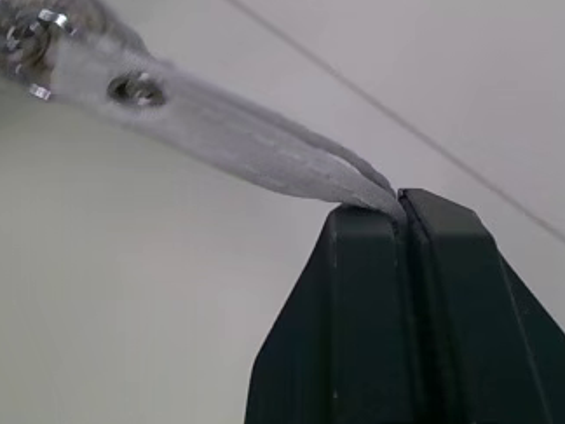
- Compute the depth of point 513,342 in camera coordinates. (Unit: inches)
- 2.5 inches
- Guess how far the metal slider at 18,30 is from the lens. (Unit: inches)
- 3.4 inches
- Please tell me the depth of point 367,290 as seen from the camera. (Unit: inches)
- 2.8 inches
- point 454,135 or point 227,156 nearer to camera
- point 227,156
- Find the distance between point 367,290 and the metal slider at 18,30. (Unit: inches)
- 2.1 inches
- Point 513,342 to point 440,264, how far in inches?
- 0.5 inches
